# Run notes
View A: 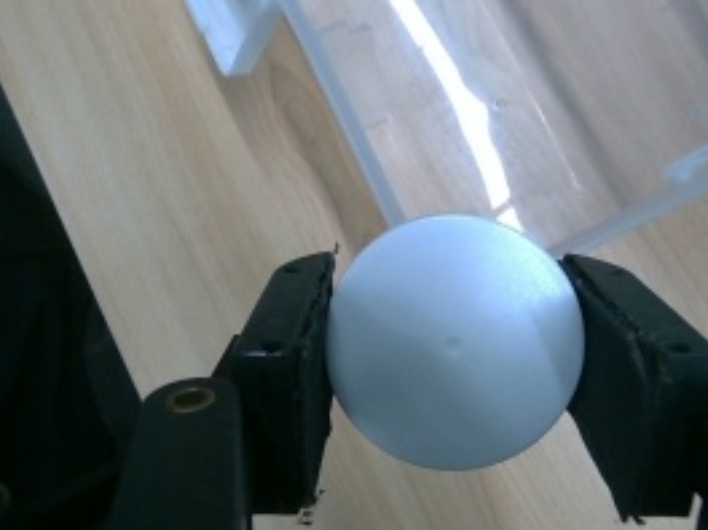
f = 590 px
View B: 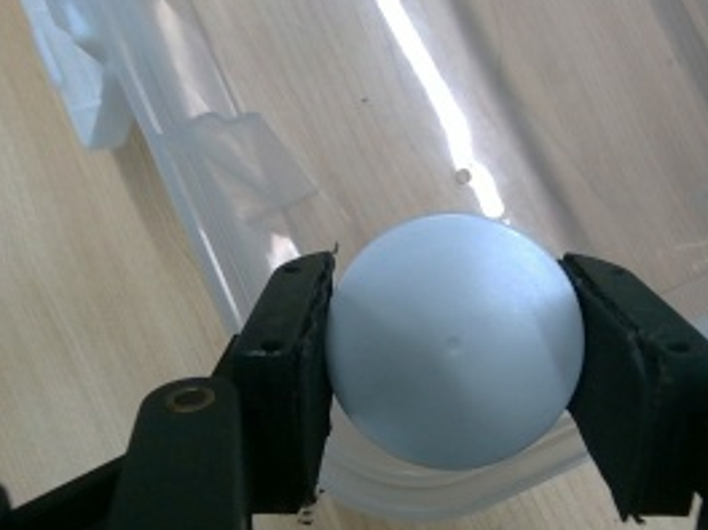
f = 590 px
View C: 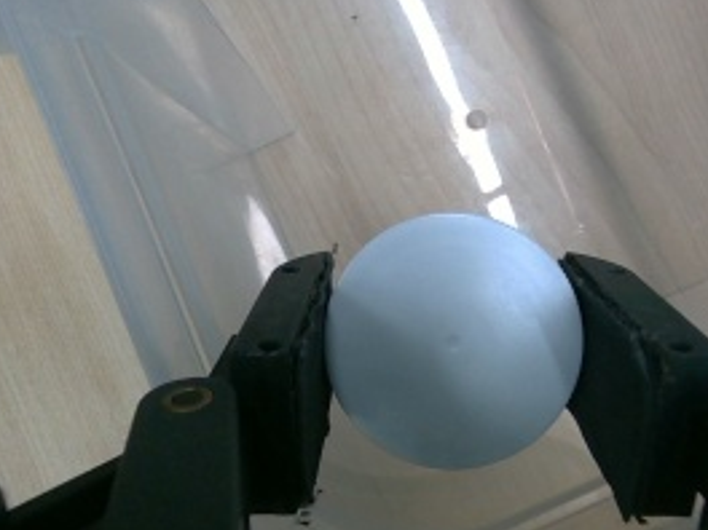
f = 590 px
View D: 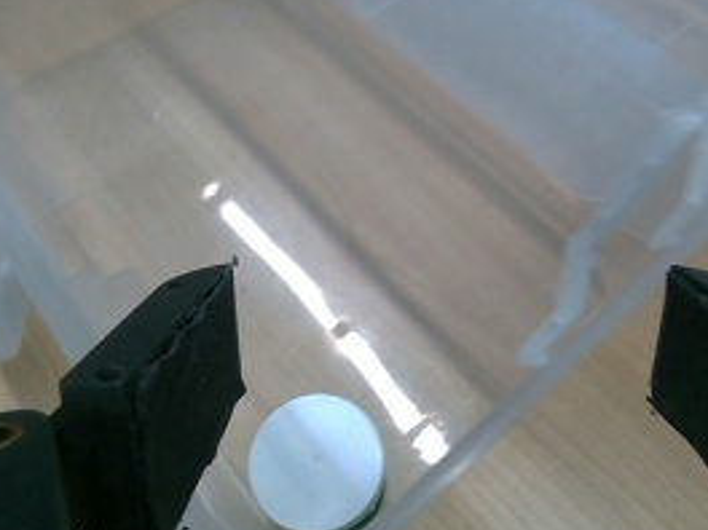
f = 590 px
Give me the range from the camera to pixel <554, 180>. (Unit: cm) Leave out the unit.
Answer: 28
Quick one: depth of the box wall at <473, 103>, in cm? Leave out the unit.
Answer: 31
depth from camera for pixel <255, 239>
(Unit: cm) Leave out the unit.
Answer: 28
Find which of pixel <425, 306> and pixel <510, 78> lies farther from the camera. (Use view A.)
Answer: pixel <510, 78>
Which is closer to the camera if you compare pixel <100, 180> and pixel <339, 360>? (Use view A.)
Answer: pixel <339, 360>
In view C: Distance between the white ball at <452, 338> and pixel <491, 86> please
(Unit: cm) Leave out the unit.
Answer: 11
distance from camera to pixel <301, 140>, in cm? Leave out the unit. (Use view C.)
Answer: 18
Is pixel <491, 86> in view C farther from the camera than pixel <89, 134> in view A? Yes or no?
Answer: No
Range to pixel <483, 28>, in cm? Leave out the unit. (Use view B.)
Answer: 22
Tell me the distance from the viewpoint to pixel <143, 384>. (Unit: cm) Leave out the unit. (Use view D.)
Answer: 7
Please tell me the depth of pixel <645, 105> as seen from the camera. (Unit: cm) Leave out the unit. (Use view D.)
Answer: 30
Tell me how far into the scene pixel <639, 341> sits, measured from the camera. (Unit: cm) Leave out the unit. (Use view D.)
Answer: 24
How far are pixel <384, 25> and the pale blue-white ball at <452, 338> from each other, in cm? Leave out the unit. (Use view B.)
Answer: 18
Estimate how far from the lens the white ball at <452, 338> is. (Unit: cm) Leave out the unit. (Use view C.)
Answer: 8
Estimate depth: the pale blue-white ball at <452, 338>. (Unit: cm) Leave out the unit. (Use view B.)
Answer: 8
